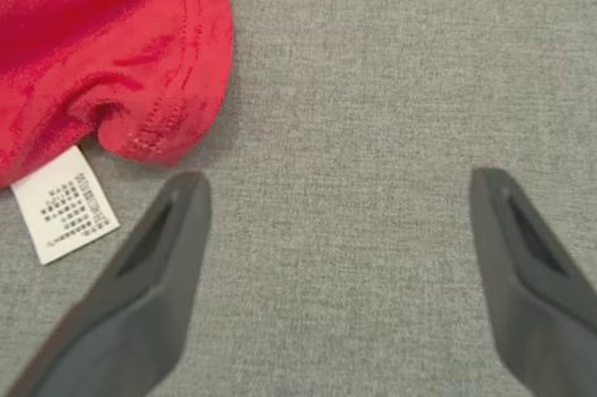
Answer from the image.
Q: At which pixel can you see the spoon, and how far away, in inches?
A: Not in frame.
Q: Before the grasp: does the care label fit within a 0.6 in grip aperture? True or false?
A: False.
